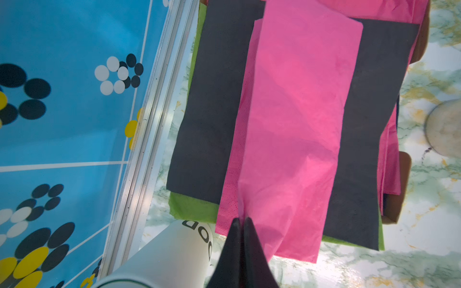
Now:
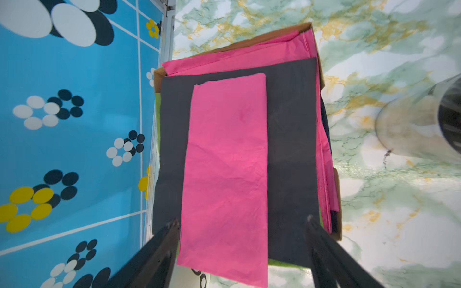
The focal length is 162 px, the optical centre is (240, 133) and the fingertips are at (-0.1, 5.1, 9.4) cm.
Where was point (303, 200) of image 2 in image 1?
[361, 178]
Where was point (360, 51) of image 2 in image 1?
[434, 41]
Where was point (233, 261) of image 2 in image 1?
[288, 232]
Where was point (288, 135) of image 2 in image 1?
[362, 107]
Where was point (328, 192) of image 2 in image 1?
[385, 174]
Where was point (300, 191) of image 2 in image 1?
[358, 168]
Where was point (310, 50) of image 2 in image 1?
[415, 15]
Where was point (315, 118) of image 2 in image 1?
[397, 95]
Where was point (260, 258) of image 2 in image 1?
[318, 233]
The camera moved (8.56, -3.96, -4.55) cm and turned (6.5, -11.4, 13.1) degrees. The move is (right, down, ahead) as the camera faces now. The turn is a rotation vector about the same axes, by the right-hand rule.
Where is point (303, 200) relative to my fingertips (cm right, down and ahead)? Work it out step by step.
Same point in image 1: (361, 178)
Lens distortion: small
Without the rotation = (361, 178) rotated by (-6.5, 11.4, -13.1) degrees = (438, 170)
Disparity in x = 438 − 303 = 135 px
Pixels from centre = 438 − 240 = 198 px
Depth = (focal length × move right − pixels from centre × move ahead) / disparity = (162 × 8.56 − 198 × (-4.55)) / 135 = (1386.72 − (-900.9)) / 135 = 2287.62 / 135 = 16.9 cm
Right of the camera ≈ 6.6 cm
Down from the camera ≈ 6.7 cm
From the fingertips = (right, down, depth) − fingertips = (6.6, 6.7, 16.9) − (-0.1, 5.1, 9.4) = (6.7, 1.6, 7.5) cm
Between the fingers? no
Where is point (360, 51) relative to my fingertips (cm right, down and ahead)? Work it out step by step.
Same point in image 1: (434, 41)
Lens distortion: small
Without the rotation = (434, 41) rotated by (-6.5, 11.4, -13.1) degrees = (480, -12)
Disparity in x = 480 − 360 = 120 px
Pixels from centre = 480 − 240 = 240 px
Depth = (focal length × move right − pixels from centre × move ahead) / disparity = (162 × 8.56 − 240 × (-4.55)) / 120 = (1386.72 − (-1092)) / 120 = 2478.72 / 120 = 20.7 cm
Right of the camera ≈ 15.4 cm
Down from the camera ≈ -9.7 cm
From the fingertips = (right, down, depth) − fingertips = (15.4, -9.7, 20.7) − (-0.1, 5.1, 9.4) = (15.5, -14.8, 11.3) cm
Between the fingers? no
